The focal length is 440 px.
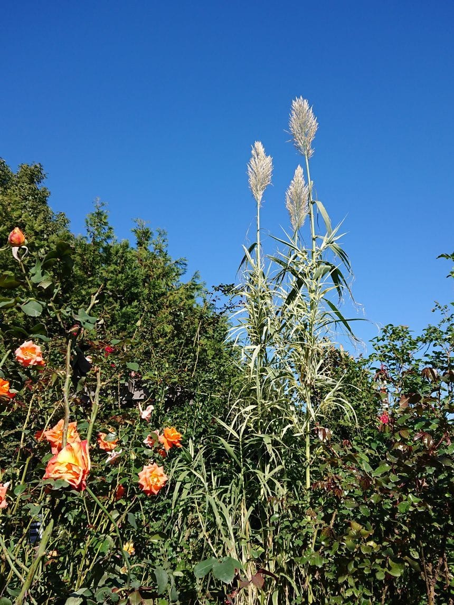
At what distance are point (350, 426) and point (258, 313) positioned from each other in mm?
1425

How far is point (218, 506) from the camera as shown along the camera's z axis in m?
2.26

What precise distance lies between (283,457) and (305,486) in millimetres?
208

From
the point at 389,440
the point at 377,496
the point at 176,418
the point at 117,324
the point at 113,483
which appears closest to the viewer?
the point at 377,496

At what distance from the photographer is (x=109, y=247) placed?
30.6ft

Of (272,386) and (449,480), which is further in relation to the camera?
(272,386)

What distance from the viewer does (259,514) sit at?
7.60ft

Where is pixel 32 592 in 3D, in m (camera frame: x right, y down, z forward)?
(-0.58, 0.86, 1.30)

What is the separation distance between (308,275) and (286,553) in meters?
1.45

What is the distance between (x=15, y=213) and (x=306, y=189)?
7.94 m

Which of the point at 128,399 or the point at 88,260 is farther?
the point at 88,260

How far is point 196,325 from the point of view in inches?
178

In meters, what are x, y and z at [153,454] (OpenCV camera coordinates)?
(-0.31, 0.64, 1.83)

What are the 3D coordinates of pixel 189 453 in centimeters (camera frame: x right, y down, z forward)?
(-22, 88, 255)

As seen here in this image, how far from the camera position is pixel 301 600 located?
71.0 inches

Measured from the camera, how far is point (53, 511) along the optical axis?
4.27ft

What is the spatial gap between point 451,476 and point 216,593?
3.23ft

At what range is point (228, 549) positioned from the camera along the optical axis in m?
2.03

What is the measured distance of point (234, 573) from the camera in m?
0.89

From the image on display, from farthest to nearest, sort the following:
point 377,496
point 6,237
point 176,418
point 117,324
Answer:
point 6,237
point 117,324
point 176,418
point 377,496

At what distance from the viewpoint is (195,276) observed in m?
11.1

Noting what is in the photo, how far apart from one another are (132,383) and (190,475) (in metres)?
1.27

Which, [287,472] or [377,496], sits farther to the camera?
[287,472]
